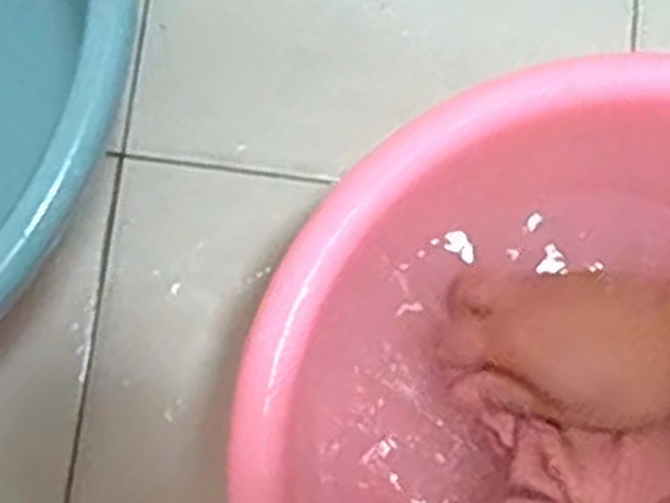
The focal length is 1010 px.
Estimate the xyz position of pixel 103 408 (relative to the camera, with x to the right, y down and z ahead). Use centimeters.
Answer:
(-13.2, 8.9, 56.4)

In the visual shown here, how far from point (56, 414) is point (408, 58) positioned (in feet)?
0.966

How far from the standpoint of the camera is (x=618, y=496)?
469 millimetres

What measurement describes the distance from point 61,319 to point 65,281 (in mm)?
22

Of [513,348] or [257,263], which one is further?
[257,263]

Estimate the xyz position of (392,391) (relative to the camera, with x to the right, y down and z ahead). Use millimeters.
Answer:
(31, 76, 554)

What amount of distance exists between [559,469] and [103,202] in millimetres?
292

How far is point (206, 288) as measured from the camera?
581 millimetres

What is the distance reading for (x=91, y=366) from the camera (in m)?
0.568

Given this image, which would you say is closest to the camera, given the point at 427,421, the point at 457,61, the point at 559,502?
the point at 559,502

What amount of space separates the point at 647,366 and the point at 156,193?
0.961ft

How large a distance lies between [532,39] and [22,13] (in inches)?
12.06

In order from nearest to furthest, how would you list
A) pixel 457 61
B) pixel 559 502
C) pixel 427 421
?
pixel 559 502 → pixel 427 421 → pixel 457 61

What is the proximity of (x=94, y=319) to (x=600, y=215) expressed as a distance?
29.4cm

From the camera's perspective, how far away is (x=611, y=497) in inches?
18.48

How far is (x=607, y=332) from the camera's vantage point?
458 mm

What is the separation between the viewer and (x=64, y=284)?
1.867 feet

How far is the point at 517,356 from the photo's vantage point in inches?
19.28

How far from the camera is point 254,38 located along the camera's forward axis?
61.1 centimetres

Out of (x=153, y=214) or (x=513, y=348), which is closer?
(x=513, y=348)

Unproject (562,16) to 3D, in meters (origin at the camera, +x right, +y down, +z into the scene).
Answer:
(0.139, -0.144, 0.633)

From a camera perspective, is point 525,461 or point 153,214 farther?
point 153,214

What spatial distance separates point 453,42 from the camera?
619mm
